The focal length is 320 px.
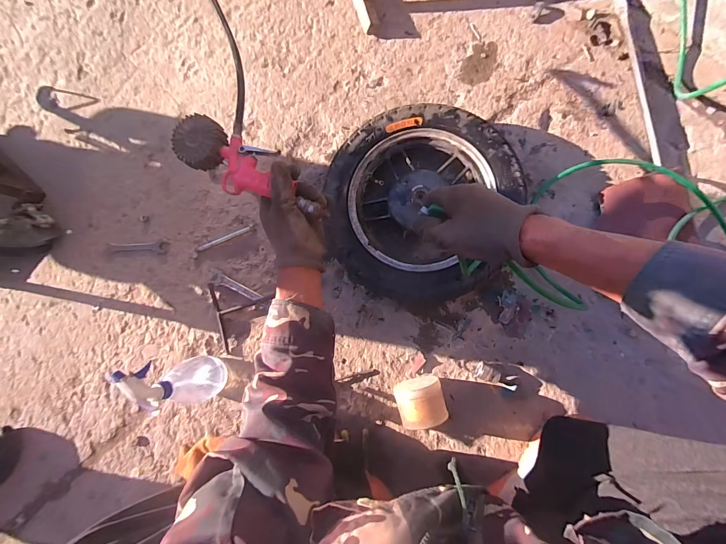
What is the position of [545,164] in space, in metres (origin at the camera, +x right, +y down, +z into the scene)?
(0.356, -0.209, 0.623)

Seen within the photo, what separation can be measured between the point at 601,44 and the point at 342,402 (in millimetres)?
861

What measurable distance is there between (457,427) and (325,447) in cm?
30.2

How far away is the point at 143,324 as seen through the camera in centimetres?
69.7

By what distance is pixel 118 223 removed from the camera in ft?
2.389

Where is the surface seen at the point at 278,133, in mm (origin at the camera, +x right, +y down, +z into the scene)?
(-187, -305, 705)

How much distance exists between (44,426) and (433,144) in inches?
39.60

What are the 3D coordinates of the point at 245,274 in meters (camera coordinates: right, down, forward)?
(-0.250, 0.006, 0.681)

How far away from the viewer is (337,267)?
0.654 metres

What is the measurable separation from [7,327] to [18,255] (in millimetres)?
170

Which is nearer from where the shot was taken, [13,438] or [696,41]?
[696,41]

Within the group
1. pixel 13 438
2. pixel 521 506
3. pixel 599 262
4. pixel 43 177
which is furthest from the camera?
pixel 43 177

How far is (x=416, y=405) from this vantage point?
1.744 feet

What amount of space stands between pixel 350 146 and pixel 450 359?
17.68 inches

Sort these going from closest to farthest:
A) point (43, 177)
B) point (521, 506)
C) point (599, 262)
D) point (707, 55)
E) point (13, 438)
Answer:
point (599, 262) < point (521, 506) < point (707, 55) < point (13, 438) < point (43, 177)

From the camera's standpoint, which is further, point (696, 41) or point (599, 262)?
point (696, 41)

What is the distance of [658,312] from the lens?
0.817ft

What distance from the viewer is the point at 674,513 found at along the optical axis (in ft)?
0.849

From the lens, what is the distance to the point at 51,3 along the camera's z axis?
0.808m

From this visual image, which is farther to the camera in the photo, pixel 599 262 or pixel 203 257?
pixel 203 257

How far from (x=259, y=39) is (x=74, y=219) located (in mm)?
595

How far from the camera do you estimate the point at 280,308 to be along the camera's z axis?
404 millimetres

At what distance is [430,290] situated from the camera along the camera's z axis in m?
0.578
